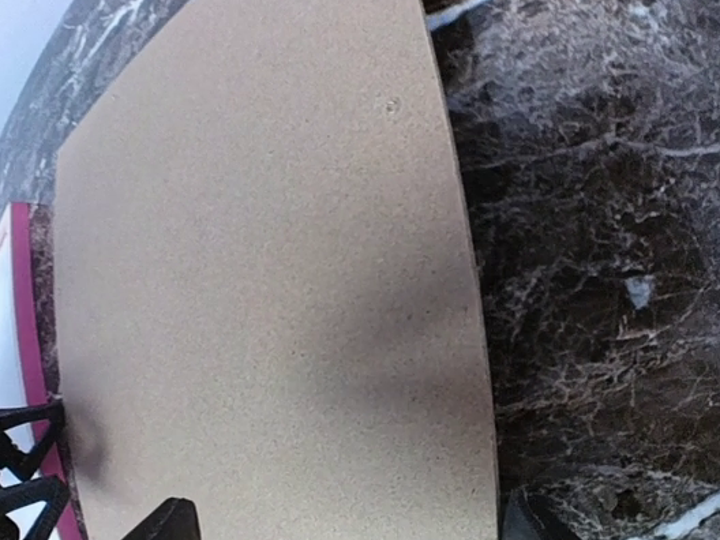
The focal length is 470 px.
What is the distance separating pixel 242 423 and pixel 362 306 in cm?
6.9

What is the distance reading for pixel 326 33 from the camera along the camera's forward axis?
0.497 ft

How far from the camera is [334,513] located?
0.137 m

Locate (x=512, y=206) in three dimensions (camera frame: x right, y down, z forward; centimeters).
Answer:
(4.0, -1.7, 11.9)

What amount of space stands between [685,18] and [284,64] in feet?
0.443

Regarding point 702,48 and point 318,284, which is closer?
point 702,48

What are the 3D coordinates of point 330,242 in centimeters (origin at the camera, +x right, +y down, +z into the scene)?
(-0.9, -0.9, 14.5)

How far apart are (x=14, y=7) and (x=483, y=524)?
57.7cm

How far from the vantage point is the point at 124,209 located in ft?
0.735

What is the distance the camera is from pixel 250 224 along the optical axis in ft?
0.546

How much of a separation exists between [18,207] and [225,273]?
0.309 m

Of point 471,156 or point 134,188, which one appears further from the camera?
point 134,188

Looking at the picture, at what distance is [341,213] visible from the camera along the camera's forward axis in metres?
0.143

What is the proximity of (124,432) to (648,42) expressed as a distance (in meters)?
0.277

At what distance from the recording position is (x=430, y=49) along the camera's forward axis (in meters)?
0.128

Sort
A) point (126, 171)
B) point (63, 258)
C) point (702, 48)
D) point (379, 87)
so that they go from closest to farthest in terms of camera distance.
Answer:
1. point (702, 48)
2. point (379, 87)
3. point (126, 171)
4. point (63, 258)

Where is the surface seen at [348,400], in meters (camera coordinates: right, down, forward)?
(-0.003, 0.039, 0.137)

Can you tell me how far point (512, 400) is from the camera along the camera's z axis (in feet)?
0.380

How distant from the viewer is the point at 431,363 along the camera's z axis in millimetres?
123

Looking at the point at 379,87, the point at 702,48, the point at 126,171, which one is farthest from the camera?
the point at 126,171

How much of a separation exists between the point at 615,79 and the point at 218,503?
0.204m

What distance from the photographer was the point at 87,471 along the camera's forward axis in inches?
9.94

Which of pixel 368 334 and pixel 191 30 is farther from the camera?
pixel 191 30
